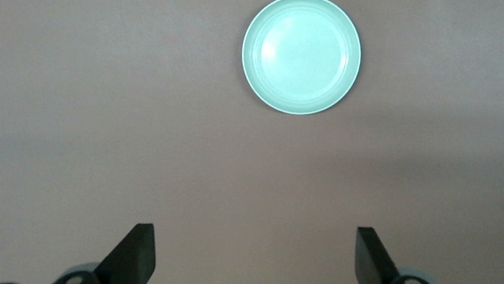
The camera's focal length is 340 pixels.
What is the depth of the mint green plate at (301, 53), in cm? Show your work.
True span ≈ 20.0 cm
Opposite edges: (242, 54), (360, 54)
Apparent span = 360 − 242 = 118 px
Distance = focal length × true span / apparent span = 340 × 20.0 / 118 = 57.6 cm
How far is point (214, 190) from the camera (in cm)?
63.3
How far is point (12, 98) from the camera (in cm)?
62.0
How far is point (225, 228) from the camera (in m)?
0.641
